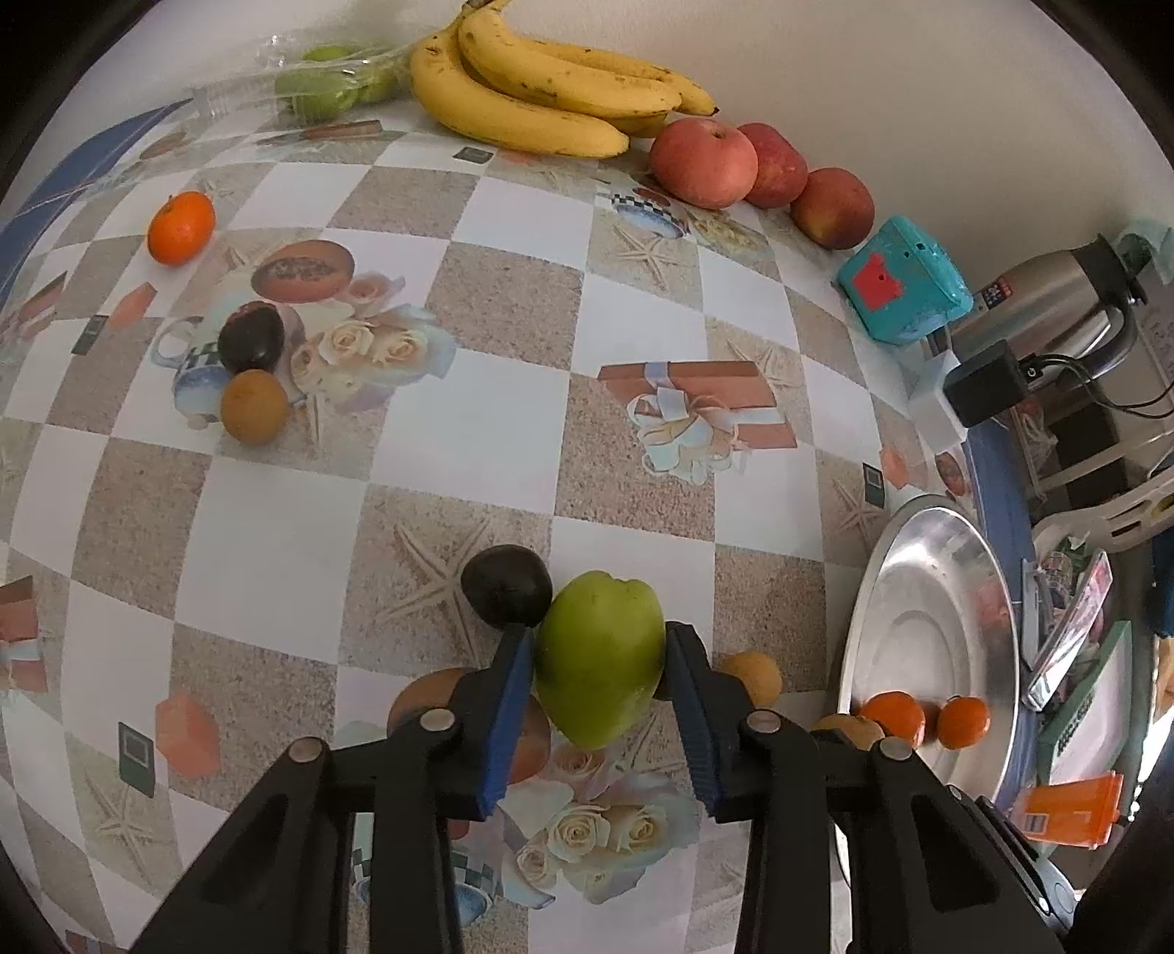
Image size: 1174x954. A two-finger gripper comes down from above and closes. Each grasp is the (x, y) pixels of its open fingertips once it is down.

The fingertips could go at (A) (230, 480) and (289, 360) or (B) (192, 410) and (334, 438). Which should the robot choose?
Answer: B

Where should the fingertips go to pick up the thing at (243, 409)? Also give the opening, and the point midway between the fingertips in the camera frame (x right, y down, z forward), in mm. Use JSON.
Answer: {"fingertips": [[207, 430], [316, 403]], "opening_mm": 46, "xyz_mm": [-118, -35, 124]}

